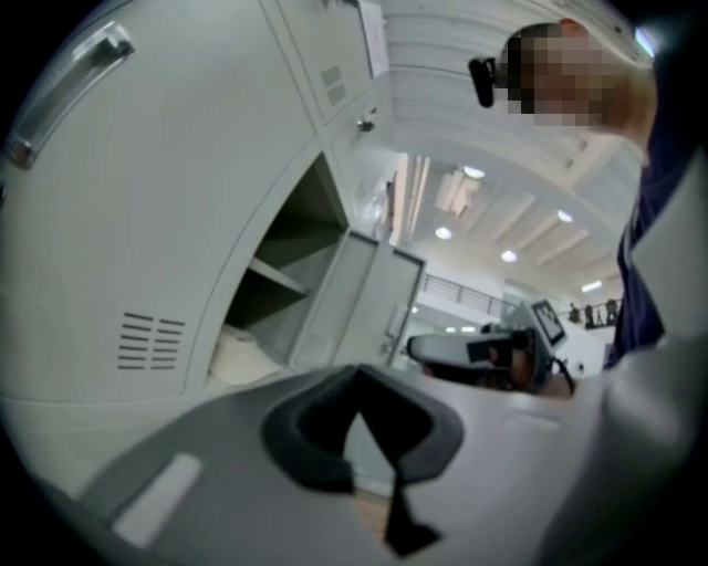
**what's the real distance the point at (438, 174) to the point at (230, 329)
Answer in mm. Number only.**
4913

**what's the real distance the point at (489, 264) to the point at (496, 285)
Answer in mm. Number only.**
834

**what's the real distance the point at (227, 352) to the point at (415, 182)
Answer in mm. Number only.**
4918

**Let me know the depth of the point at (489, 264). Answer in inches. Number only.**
209.3

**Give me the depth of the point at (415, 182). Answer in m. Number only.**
3.898

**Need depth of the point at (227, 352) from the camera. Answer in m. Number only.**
0.233

